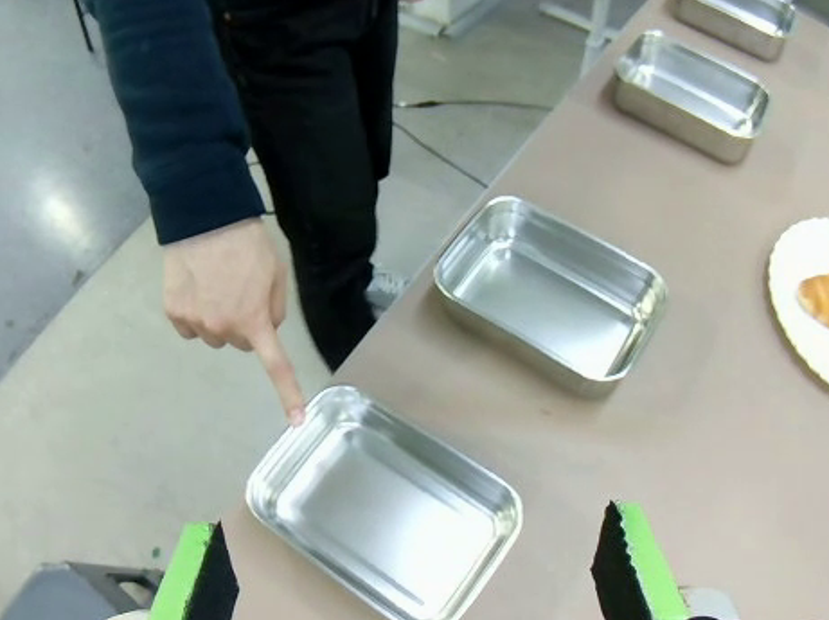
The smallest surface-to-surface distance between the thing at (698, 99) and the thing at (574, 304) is 0.22 m.
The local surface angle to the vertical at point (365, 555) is 89 deg.
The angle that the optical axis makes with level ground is 59 deg.
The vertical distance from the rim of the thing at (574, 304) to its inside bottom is 0.05 m.
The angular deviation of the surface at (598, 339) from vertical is 90 deg.
